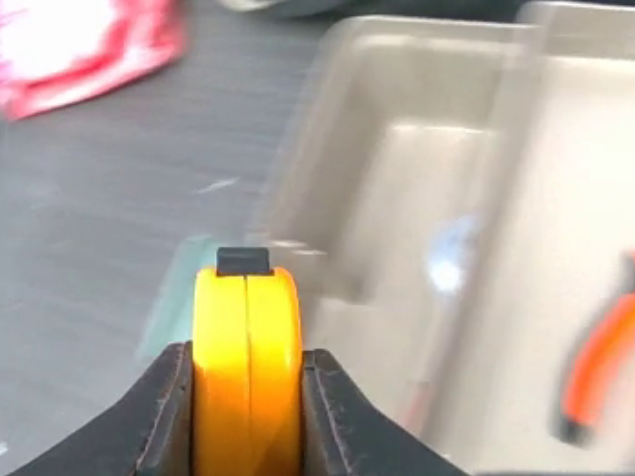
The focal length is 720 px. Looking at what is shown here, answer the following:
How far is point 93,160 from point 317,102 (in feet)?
0.925

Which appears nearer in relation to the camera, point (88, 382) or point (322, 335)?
point (322, 335)

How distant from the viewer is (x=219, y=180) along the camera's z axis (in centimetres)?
60.2

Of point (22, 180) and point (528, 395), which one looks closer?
point (528, 395)

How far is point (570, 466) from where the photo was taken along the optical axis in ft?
1.035

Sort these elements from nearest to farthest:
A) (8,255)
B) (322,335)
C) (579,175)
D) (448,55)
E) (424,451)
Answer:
(424,451) → (579,175) → (448,55) → (322,335) → (8,255)

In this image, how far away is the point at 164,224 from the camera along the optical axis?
23.76 inches

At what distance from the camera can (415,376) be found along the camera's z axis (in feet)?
1.569

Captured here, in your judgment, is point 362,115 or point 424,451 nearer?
point 424,451

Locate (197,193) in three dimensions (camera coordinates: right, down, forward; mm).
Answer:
(-103, -38, 605)

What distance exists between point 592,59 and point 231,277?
31.4cm

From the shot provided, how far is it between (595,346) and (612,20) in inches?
6.26

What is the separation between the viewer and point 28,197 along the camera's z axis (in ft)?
2.198

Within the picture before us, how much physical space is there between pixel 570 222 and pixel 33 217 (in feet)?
1.612

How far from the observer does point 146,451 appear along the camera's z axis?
0.286ft

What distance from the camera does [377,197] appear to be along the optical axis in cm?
53.9

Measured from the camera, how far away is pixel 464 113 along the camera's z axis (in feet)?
1.721

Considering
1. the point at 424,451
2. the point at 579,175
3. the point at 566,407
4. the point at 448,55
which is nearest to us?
the point at 424,451

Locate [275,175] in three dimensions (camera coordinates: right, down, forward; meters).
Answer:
(-0.035, -0.051, 0.585)

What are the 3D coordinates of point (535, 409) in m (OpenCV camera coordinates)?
(0.099, 0.079, 0.331)

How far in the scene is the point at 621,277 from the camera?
342mm

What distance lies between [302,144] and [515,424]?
219mm

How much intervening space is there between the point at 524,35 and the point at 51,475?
41.7 centimetres
